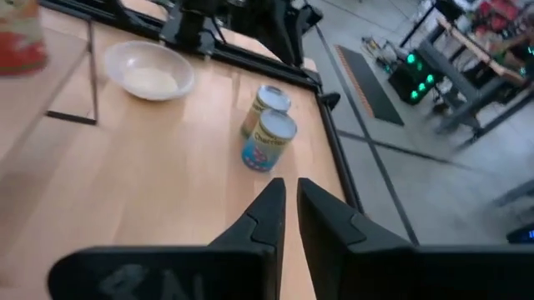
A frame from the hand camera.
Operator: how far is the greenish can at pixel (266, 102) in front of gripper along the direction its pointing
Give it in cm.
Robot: 38.7
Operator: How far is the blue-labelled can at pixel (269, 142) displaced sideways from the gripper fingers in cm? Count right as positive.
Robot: -0.7
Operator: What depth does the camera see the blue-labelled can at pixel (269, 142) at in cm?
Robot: 45.0
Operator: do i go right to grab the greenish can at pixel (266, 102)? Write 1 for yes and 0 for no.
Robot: 0
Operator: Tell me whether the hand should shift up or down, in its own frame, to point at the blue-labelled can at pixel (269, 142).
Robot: down
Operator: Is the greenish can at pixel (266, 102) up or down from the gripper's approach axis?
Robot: down
